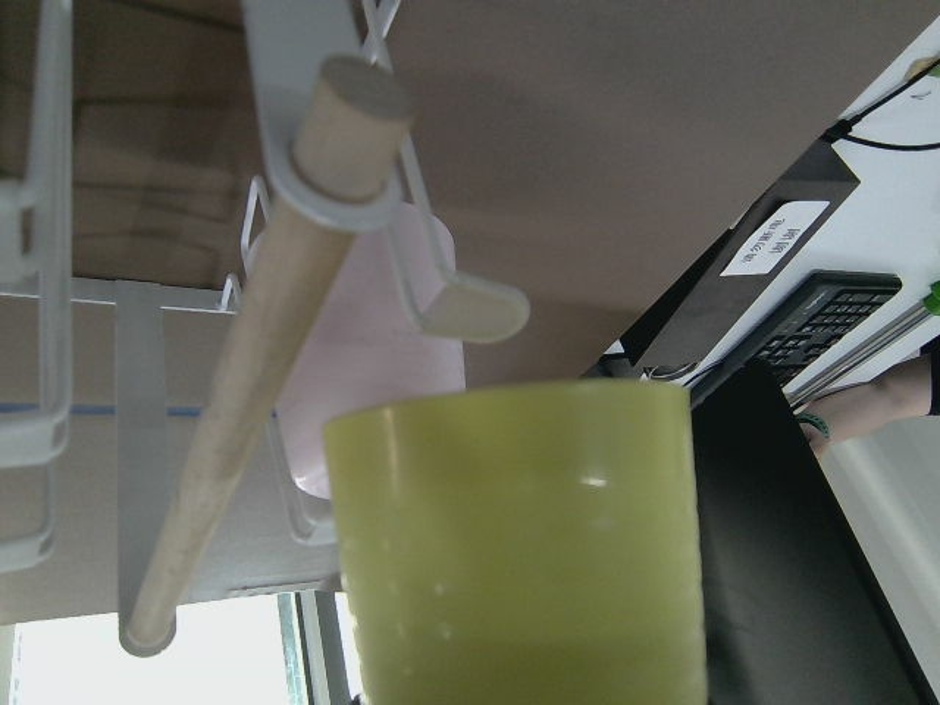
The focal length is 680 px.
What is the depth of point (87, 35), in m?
0.234
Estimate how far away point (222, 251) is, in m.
0.335
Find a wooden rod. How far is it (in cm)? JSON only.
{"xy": [357, 124], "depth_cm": 8.8}
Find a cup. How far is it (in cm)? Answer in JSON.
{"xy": [517, 522], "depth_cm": 10.8}
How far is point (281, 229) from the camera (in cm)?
9.9
